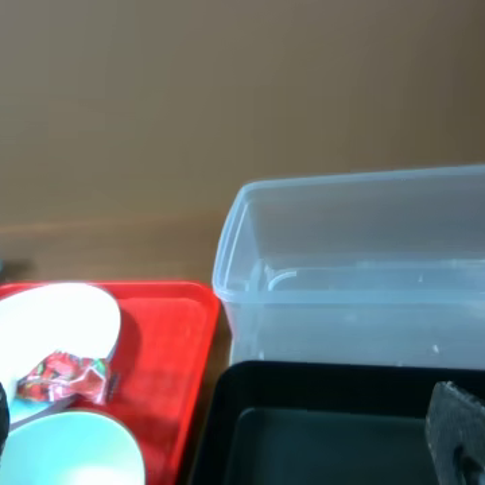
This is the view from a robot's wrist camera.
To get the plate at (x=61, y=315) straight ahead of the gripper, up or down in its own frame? down
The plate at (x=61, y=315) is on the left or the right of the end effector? left
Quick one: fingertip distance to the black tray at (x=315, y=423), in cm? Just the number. 24.3
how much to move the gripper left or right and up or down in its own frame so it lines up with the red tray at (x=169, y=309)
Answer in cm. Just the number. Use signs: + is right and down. (-5.0, 17.6)
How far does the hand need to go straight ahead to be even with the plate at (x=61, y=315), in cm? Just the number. 30.9
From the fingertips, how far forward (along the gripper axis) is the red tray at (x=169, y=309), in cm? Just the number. 30.4
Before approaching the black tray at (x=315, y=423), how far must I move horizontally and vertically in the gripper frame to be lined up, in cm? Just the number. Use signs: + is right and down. (6.9, 17.4)
